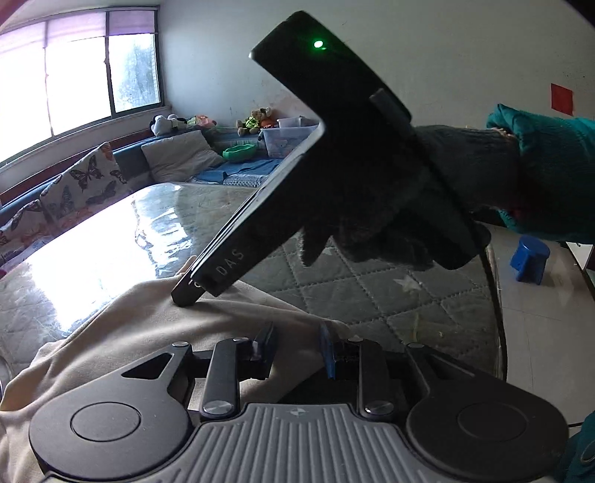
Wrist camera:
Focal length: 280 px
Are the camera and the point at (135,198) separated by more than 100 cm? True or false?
false
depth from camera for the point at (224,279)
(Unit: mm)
130 mm
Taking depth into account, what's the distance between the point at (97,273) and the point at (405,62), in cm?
202.2 cm
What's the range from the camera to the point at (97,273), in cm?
27.1 cm
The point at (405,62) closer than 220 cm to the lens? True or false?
true
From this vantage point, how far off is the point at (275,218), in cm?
11.5 cm
